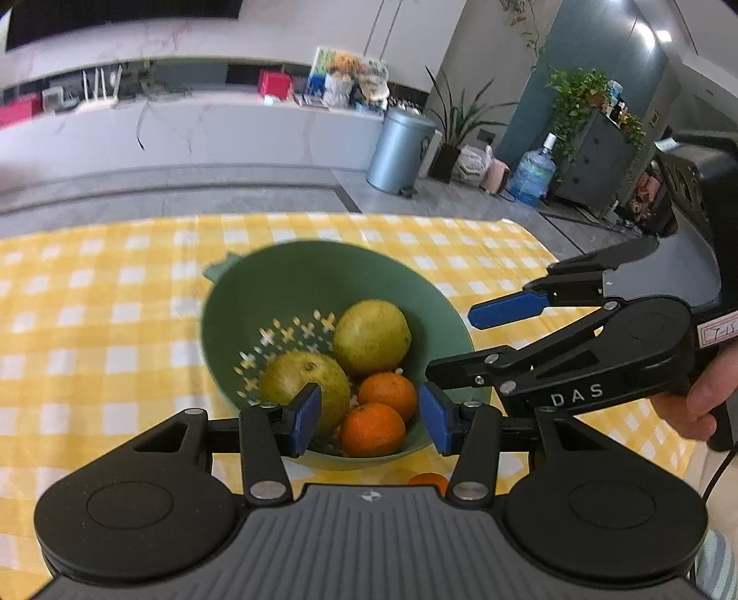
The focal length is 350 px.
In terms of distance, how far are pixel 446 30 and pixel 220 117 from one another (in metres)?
1.352

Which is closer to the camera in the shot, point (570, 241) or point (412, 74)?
point (412, 74)

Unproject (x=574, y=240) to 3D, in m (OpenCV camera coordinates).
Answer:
(1.497, -0.495, 2.168)

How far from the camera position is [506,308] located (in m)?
0.215

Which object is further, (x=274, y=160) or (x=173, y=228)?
(x=274, y=160)

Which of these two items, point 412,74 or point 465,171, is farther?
point 465,171

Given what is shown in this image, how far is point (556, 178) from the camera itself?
238.7cm

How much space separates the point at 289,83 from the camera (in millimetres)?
1371

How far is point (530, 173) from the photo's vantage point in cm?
217.2

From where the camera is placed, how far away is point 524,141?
2279 mm

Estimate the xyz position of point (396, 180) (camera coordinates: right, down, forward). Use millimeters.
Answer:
(125, -616, 1575)

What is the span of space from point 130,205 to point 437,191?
1532 millimetres

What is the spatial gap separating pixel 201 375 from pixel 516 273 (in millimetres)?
492

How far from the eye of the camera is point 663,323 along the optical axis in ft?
0.329

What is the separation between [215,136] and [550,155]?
2.229 m

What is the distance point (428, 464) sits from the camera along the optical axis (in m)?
0.257

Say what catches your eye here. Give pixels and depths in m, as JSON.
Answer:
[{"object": "yellow-and-white checked cloth", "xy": [116, 323], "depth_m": 0.255}]

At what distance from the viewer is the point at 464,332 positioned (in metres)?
0.264
